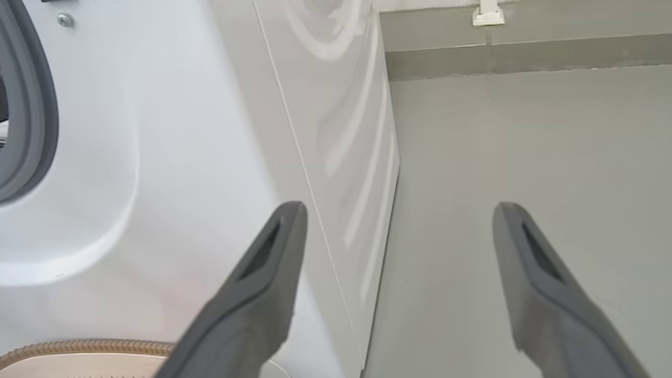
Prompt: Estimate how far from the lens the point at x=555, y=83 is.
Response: Somewhere near 89.7 cm.

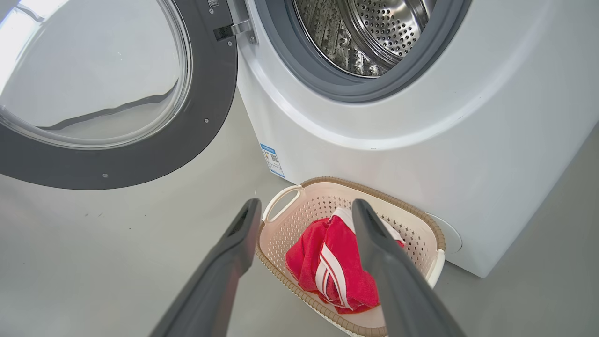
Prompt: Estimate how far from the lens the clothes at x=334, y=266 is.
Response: Somewhere near 35.3 cm.

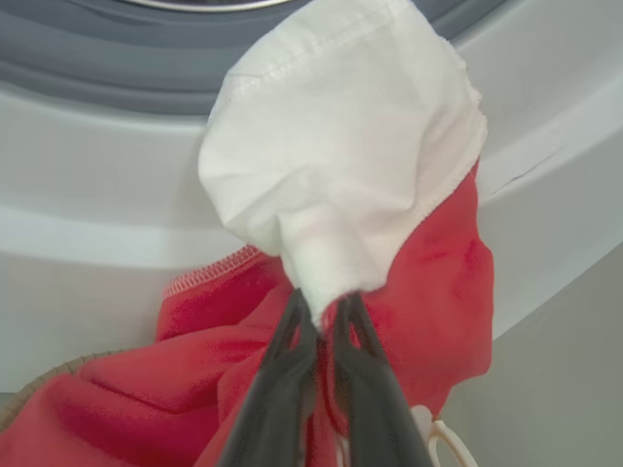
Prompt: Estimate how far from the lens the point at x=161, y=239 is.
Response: Somewhere near 21.0 cm.

